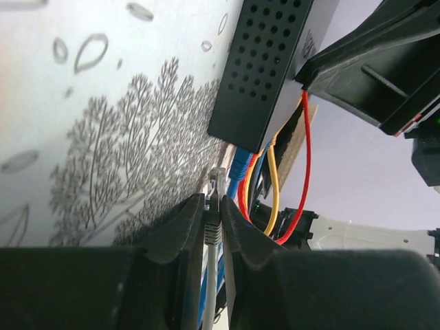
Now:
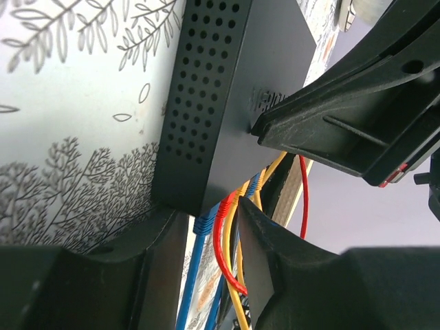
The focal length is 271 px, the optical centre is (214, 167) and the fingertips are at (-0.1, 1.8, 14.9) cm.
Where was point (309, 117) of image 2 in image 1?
[351, 65]
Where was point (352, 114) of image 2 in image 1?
[383, 64]
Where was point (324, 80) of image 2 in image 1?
[364, 28]
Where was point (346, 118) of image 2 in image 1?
[378, 68]
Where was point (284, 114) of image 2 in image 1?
[331, 61]
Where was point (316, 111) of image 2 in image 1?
[359, 58]
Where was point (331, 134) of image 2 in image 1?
[362, 84]
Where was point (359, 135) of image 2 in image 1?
[386, 86]
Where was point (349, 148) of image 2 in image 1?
[370, 100]
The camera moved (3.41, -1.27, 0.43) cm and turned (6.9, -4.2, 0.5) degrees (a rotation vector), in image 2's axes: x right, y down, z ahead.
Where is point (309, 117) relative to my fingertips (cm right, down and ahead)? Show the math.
Same point in image 1: (351, 65)
Lens distortion: small
With the camera's turn undone = (351, 65) rotated by (-6.9, 4.2, -0.5) degrees = (370, 96)
Shift in x = 370 - 309 = 61 px
Pixels from centre = 370 - 214 = 156 px
Depth = (focal length * move right - pixels from centre * move ahead) / shift = (271 * 3.41 - 156 * 0.43) / 61 = (924.11 - 67.08) / 61 = 857.03 / 61 = 14.0 cm
Right of the camera = (x - centre x) * depth / focal length = (309 - 214) * 14.0 / 271 = 4.9 cm
Down from the camera = (y - centre y) * depth / focal length = (117 - 167) * 14.0 / 271 = -2.6 cm
From the fingertips = (right, down, depth) - fingertips = (4.9, -2.6, 14.0) - (-0.1, 1.8, 14.9) = (5.0, -4.4, -0.9) cm
Would closing now pinch that exact spot? no
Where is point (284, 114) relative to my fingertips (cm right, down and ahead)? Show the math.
Same point in image 1: (331, 61)
Lens distortion: small
With the camera's turn undone = (331, 61) rotated by (-6.9, 4.2, -0.5) degrees = (349, 93)
Shift in x = 349 - 284 = 65 px
Pixels from centre = 349 - 214 = 135 px
Depth = (focal length * move right - pixels from centre * move ahead) / shift = (271 * 3.41 - 135 * 0.43) / 65 = (924.11 - 58.05) / 65 = 866.06 / 65 = 13.3 cm
Right of the camera = (x - centre x) * depth / focal length = (284 - 214) * 13.3 / 271 = 3.4 cm
Down from the camera = (y - centre y) * depth / focal length = (114 - 167) * 13.3 / 271 = -2.6 cm
From the fingertips = (right, down, depth) - fingertips = (3.4, -2.6, 13.3) - (-0.1, 1.8, 14.9) = (3.5, -4.4, -1.6) cm
Would closing now pinch that exact spot? no
